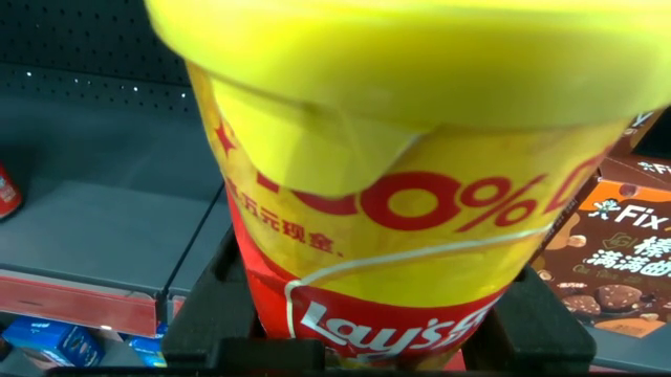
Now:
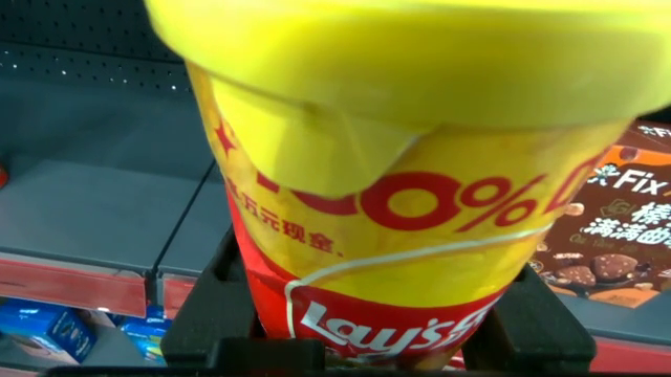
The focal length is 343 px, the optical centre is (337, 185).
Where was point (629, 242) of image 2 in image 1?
[633, 273]
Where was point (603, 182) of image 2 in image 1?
[604, 216]
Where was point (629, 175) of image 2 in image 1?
[630, 210]
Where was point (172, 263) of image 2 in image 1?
[182, 285]
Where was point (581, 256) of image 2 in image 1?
[585, 285]
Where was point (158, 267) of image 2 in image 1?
[169, 289]
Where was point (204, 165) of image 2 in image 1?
[215, 187]
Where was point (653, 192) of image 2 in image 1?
[654, 226]
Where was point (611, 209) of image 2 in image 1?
[613, 242]
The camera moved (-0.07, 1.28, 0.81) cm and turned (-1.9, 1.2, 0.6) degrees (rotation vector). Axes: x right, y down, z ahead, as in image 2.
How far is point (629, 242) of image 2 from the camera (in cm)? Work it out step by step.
In image 1: (633, 273)
Lens distortion: small
Corrected for the turn = (633, 273) rotated by (1.9, -1.2, -0.6) degrees = (619, 257)
Parallax in y = 257 - 242 = 15 px
Pixels from centre = 257 - 185 = 72 px
Depth = (focal length × move down - pixels from centre × move ahead) / parallax = (343 × 1.28 - 72 × 0.81) / 15 = (439.04 - 58.32) / 15 = 380.72 / 15 = 25.4 cm
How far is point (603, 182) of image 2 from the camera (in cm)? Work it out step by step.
In image 1: (604, 216)
Lens distortion: small
Corrected for the turn = (604, 216) rotated by (1.9, -1.2, -0.6) degrees = (592, 201)
Parallax in y = 201 - 182 = 19 px
Pixels from centre = 201 - 185 = 16 px
Depth = (focal length × move down - pixels from centre × move ahead) / parallax = (343 × 1.28 - 16 × 0.81) / 19 = (439.04 - 12.96) / 19 = 426.08 / 19 = 22.4 cm
